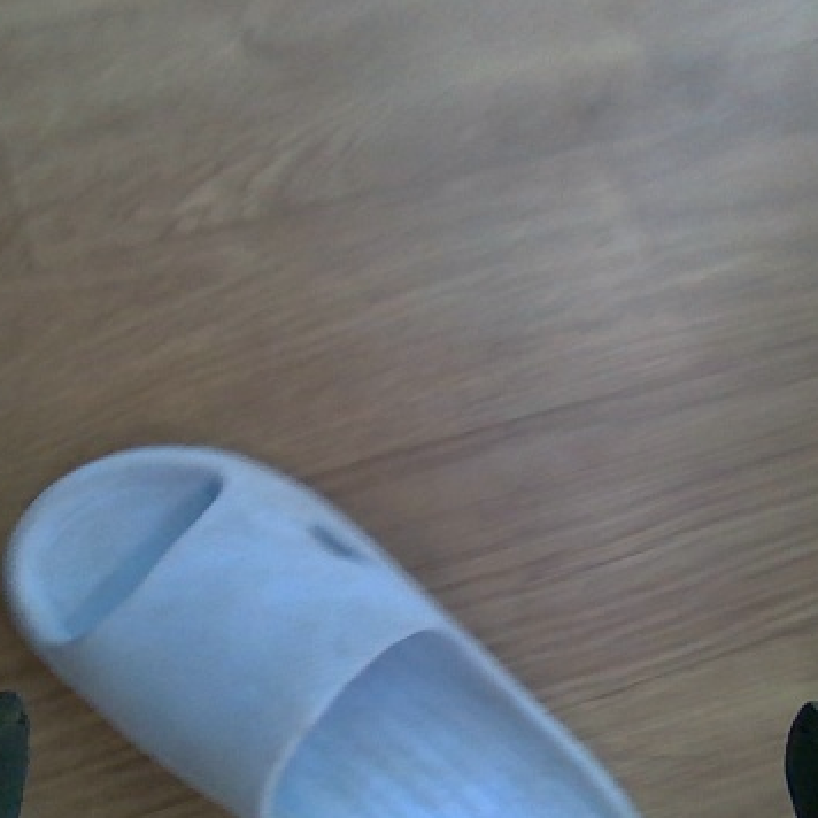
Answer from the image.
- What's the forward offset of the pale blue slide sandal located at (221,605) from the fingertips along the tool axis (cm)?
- Close to 15.8 cm.
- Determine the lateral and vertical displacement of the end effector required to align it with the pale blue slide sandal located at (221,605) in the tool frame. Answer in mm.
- You'd move 43 mm left and 96 mm down.
